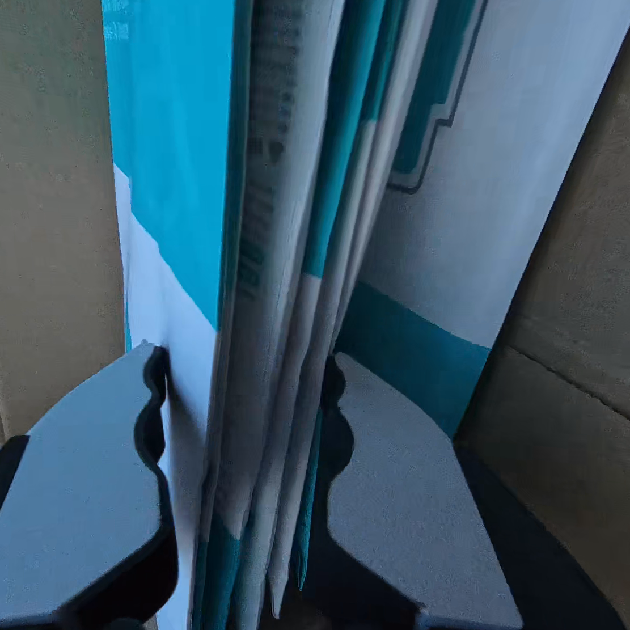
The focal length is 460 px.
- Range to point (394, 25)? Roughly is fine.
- Around 9 cm
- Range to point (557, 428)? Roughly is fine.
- Around 13 cm
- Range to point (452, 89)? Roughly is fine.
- Around 13 cm
